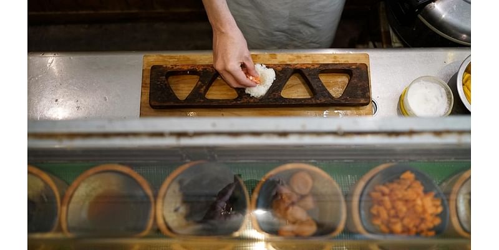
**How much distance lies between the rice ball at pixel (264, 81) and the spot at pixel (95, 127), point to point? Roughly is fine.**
Best guess: 392 mm.

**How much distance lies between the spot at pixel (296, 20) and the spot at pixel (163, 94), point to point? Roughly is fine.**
Best guess: 333 mm.

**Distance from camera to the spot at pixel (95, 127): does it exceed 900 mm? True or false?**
False

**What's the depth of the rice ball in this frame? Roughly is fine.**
Approximately 890 mm.

